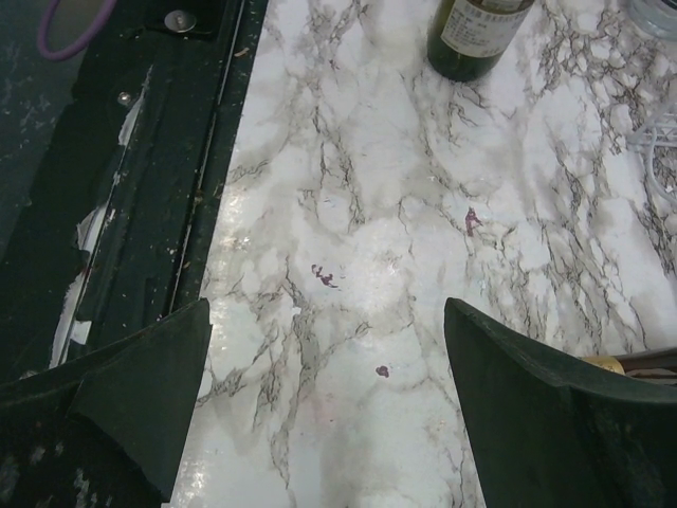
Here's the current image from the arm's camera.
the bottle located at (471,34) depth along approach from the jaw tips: 0.292 metres.
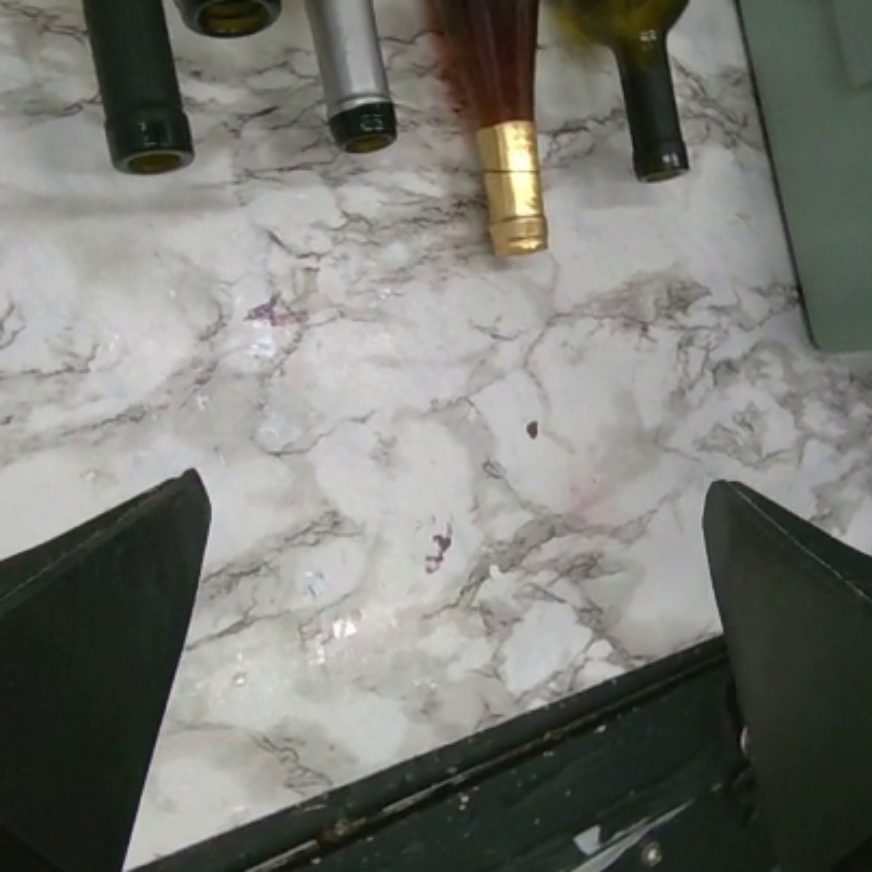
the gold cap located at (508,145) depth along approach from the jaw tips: 0.276 metres.
